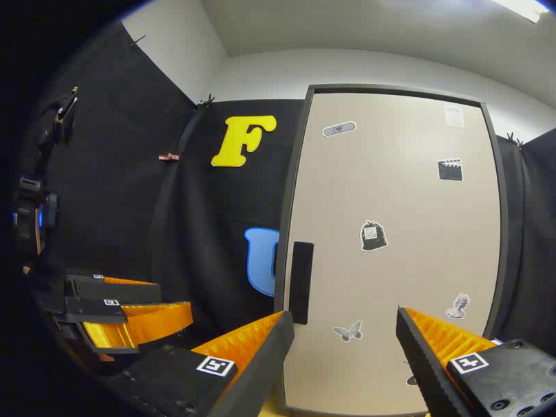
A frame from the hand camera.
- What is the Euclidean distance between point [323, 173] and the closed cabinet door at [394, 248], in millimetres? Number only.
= 178
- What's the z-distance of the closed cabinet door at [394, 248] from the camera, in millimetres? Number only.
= 280
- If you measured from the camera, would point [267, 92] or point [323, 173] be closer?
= point [323, 173]
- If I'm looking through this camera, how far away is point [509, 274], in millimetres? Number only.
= 535
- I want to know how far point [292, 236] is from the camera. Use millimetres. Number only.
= 358
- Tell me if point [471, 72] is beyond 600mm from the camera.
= yes
